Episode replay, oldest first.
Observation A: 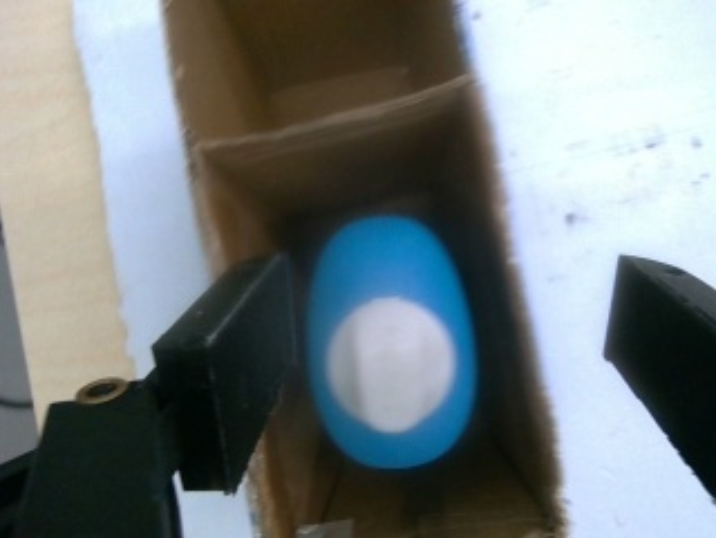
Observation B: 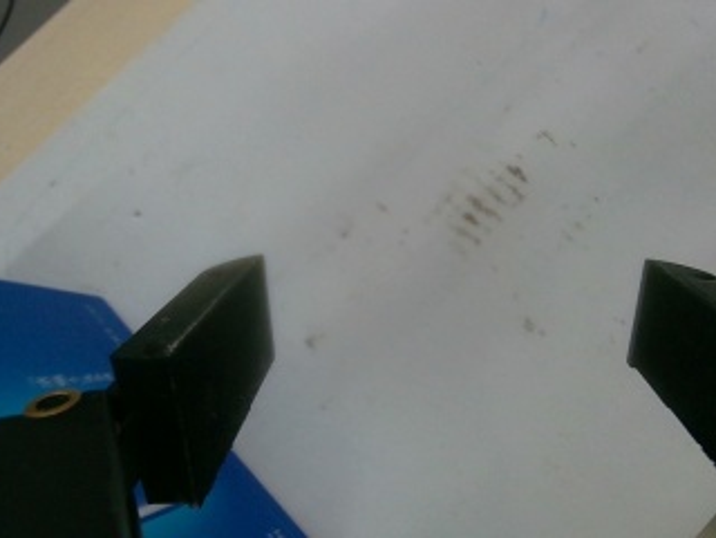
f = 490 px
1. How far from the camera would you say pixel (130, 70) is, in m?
Close to 0.377 meters.
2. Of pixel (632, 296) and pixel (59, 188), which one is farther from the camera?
Pixel (59, 188), it's more distant.
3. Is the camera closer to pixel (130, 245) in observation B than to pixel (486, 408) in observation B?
no
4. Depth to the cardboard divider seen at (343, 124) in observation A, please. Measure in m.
Approximately 0.163 meters.
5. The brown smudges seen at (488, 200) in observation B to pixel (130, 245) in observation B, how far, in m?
About 0.252 meters.
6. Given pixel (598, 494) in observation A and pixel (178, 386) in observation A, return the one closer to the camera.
Pixel (178, 386) in observation A is nearer.
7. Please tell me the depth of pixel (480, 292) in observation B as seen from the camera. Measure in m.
Looks like 0.318 meters.
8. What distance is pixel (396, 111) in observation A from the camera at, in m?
0.163 meters.
